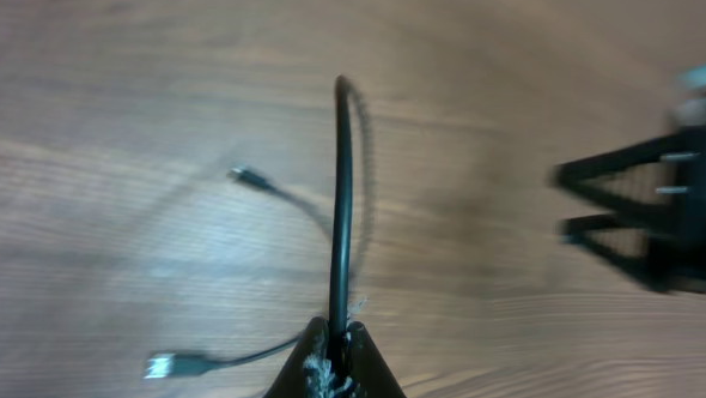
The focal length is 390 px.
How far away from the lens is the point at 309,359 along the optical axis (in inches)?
2.76

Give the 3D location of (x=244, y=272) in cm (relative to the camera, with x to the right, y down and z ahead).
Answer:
(-8.6, 5.8, 30.6)

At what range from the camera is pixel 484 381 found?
1.358ft

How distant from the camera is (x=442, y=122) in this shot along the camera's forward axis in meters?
0.45

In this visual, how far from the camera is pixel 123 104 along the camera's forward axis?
0.28 meters

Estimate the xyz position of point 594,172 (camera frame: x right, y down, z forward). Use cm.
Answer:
(15.3, -1.7, 25.0)

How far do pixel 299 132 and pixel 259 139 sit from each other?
0.04 meters

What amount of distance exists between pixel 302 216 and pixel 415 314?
152 millimetres

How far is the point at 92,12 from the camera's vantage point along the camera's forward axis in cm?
28.2

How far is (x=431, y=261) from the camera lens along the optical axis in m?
0.41

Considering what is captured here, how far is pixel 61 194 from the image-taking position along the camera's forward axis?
253mm

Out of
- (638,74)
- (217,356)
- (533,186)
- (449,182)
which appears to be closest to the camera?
(217,356)

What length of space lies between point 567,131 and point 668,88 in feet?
1.31

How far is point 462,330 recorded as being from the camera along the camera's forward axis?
0.41 metres

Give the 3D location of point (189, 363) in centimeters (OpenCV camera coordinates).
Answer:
(-11.8, 11.9, 27.5)

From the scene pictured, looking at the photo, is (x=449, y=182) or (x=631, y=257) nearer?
(x=631, y=257)

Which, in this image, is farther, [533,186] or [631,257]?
[533,186]

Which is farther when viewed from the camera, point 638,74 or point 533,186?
point 638,74

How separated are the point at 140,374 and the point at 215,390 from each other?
5.4 centimetres

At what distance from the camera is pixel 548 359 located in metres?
0.47

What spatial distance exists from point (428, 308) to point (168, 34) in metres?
0.34

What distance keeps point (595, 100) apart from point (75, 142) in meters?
0.70

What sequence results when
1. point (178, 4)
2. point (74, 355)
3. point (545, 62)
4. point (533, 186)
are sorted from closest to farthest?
point (74, 355) → point (178, 4) → point (533, 186) → point (545, 62)
